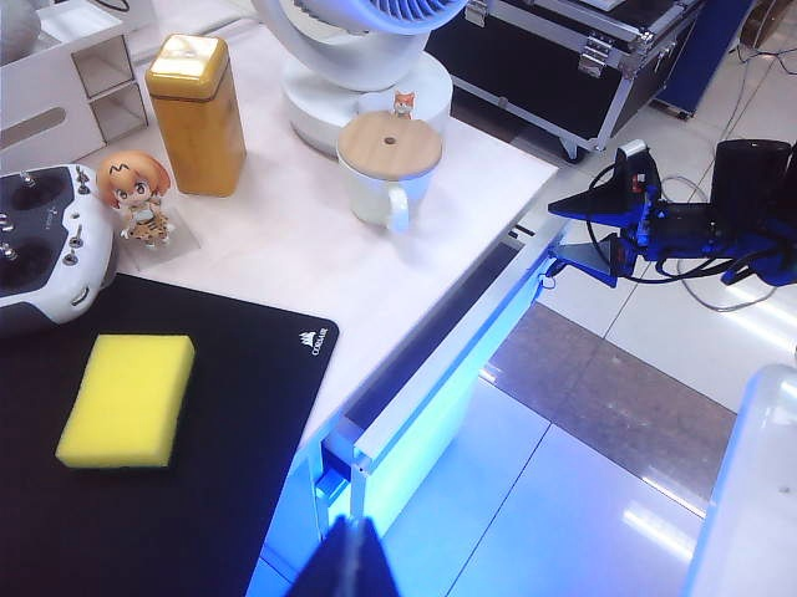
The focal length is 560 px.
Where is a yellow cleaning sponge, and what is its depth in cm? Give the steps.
Location: (122, 419)
Opposite edges: (109, 467), (141, 335)
Size in pixels = sqrt((141 - 109)**2 + (467 - 335)**2) = 136 px
Real size ~ 10.1 cm
Depth = focal length * real size / size in pixels = 560 * 10.1 / 136 = 41.6 cm
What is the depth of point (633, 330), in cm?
149.7
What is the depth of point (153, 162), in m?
0.50
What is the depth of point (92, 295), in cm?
46.9
